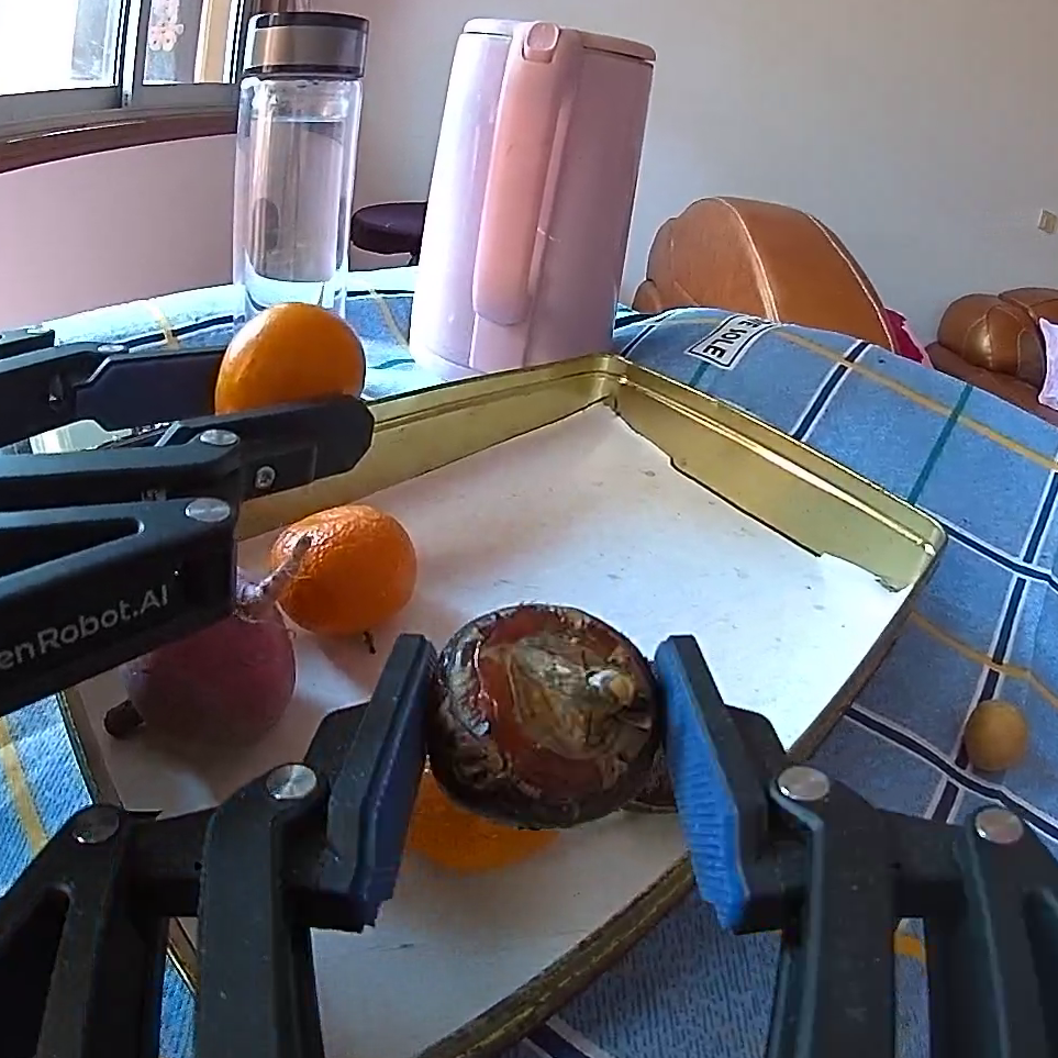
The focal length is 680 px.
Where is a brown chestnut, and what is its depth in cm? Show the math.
Location: (542, 702)
Endpoints: (429, 706), (659, 725)
Size in the image = sqrt((659 - 429)**2 + (725 - 706)**2) = 231 px
Real size ~ 3.7 cm
Depth = focal length * real size / size in the image = 680 * 3.7 / 231 = 10.9 cm
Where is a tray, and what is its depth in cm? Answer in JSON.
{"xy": [597, 483], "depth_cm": 31.5}
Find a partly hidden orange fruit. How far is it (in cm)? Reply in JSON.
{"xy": [291, 351], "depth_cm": 14.9}
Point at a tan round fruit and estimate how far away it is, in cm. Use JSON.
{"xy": [993, 737], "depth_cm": 18.6}
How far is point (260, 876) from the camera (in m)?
0.058
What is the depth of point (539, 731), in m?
0.097
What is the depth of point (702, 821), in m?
0.080
